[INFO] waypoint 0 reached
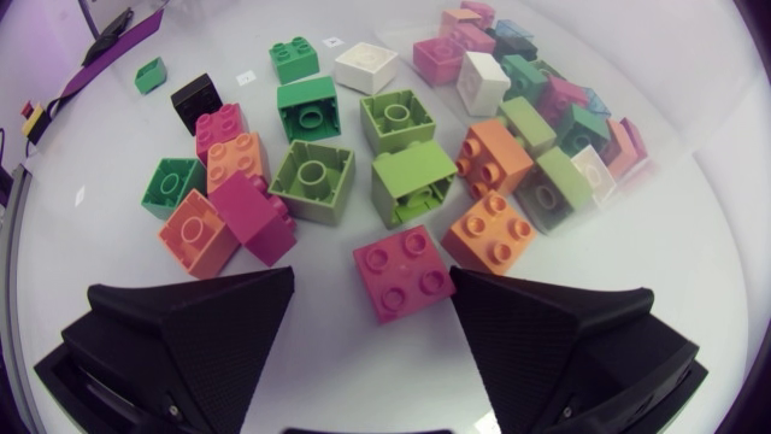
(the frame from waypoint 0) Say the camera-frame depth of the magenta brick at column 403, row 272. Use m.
around 0.101 m
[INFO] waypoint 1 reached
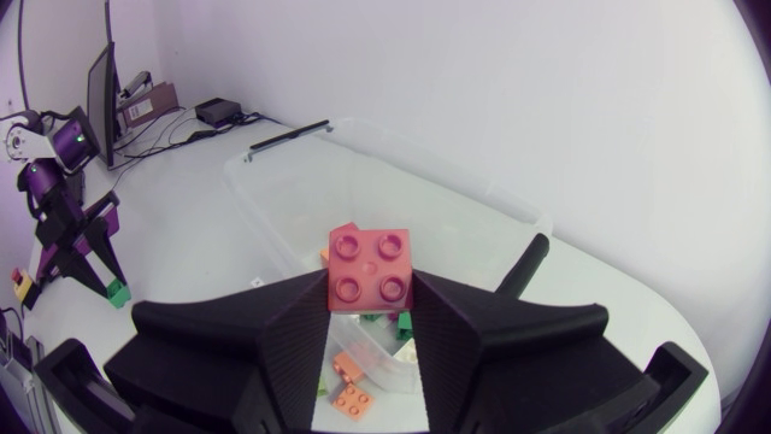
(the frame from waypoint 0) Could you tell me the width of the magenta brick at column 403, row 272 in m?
around 0.032 m
